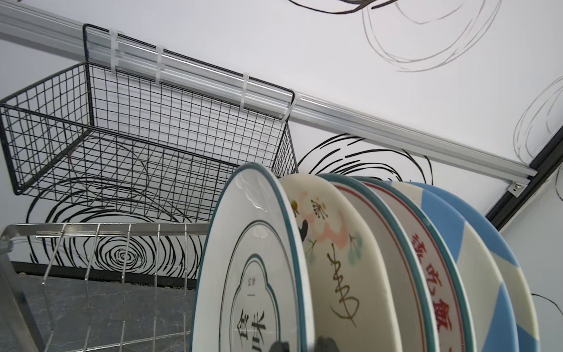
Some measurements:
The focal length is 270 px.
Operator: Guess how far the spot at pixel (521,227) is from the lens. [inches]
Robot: Around 20.9 in.
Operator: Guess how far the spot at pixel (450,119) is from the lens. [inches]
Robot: Around 18.3 in.
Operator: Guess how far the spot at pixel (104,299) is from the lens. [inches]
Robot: Around 20.3 in.
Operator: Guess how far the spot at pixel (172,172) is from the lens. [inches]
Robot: Around 19.7 in.
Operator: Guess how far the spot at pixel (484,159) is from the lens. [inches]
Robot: Around 19.2 in.
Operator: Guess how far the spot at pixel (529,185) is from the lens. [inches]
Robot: Around 20.3 in.
